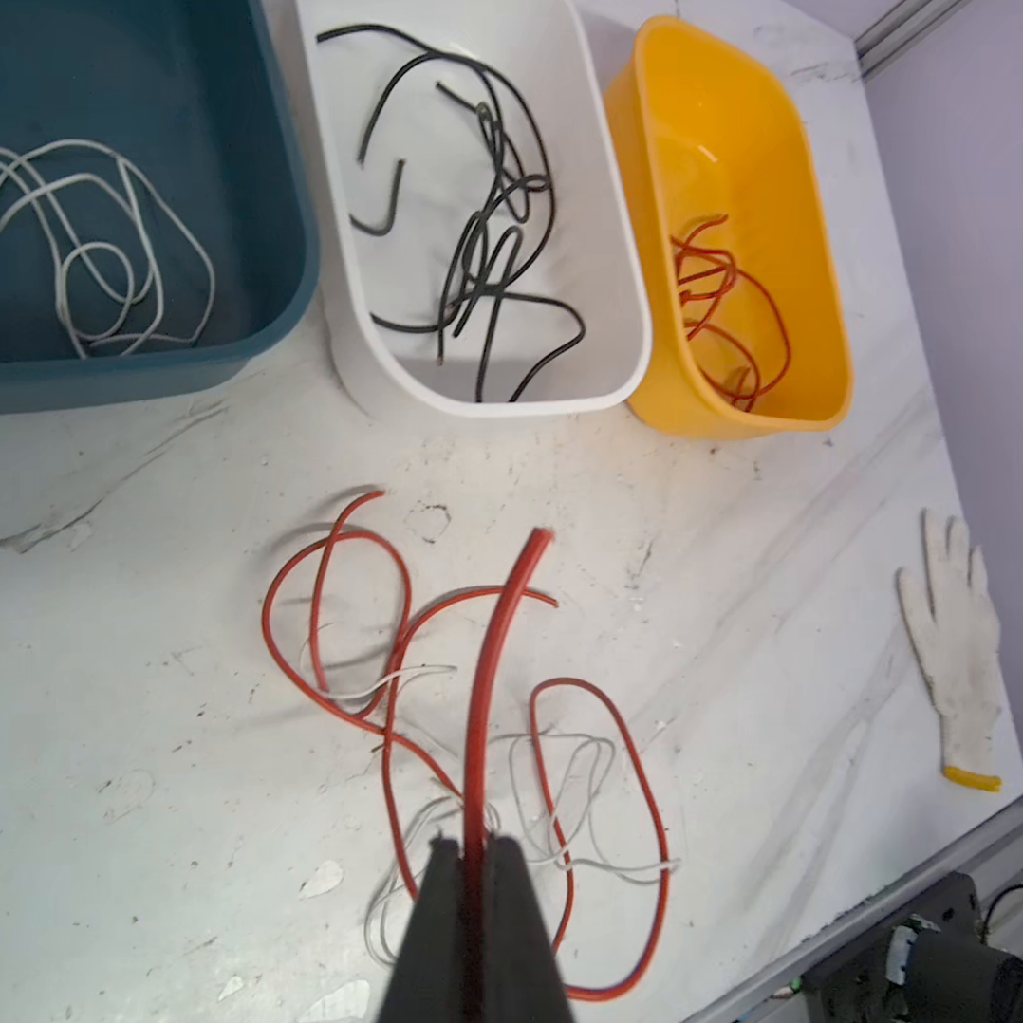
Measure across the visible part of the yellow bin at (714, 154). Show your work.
True size ~ 25.4 cm
Edge pixels: (712, 36), (745, 438)
Size in the image = sqrt((745 - 712)**2 + (438 - 36)**2) = 403 px
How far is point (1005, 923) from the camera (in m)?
0.51
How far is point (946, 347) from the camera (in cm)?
67.0
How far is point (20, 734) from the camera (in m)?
0.23
